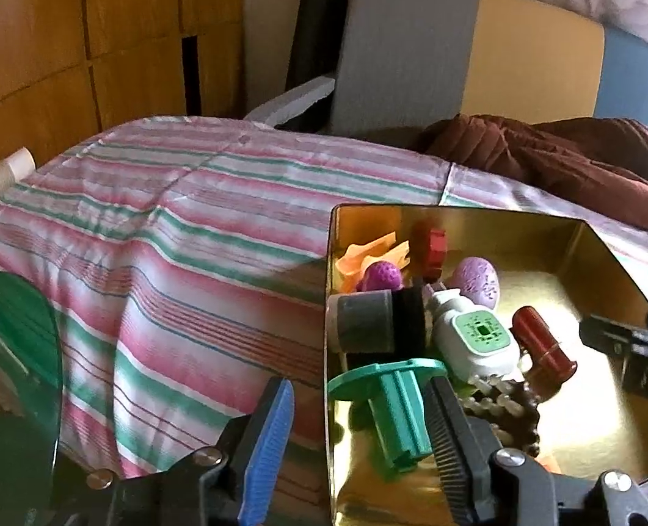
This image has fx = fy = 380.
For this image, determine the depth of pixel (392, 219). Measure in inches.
13.7 in

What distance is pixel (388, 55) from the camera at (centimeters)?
95.5 cm

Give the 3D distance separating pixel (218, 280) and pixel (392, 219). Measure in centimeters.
17.2 cm

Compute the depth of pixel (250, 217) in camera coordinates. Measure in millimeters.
422 mm

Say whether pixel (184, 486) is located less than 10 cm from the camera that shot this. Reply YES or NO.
YES

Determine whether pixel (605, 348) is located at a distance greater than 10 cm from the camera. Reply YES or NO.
YES

